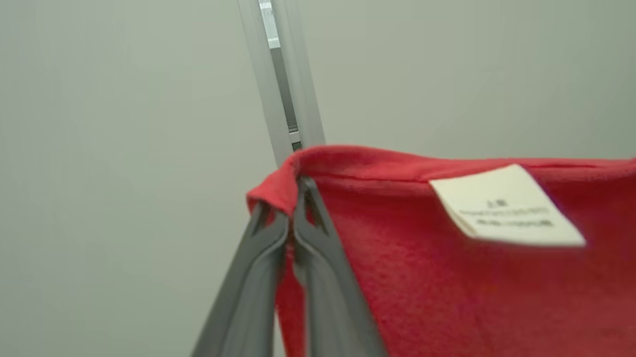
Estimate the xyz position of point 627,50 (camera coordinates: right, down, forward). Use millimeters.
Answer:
(524, -218, 586)

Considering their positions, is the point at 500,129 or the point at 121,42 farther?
the point at 500,129

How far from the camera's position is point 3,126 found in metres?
0.372

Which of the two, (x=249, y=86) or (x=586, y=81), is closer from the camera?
(x=249, y=86)

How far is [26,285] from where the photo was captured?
41.3 cm

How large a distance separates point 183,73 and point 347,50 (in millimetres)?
255

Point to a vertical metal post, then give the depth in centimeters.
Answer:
(279, 50), 49.5 centimeters

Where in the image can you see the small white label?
[508, 206]

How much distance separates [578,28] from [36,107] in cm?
82.6

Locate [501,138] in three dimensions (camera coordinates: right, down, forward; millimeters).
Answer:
(319, -71, 607)

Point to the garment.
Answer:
[525, 329]

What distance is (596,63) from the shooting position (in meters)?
0.586

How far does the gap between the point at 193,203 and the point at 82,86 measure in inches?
8.49

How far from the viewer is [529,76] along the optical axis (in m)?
0.576

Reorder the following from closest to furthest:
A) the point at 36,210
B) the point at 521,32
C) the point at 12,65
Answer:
the point at 12,65 < the point at 36,210 < the point at 521,32

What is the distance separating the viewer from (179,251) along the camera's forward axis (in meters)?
0.471

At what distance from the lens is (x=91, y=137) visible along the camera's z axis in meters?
0.407

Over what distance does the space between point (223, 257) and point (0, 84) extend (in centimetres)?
37.8

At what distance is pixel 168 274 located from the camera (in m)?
0.470

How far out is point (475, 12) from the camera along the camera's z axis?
21.51 inches
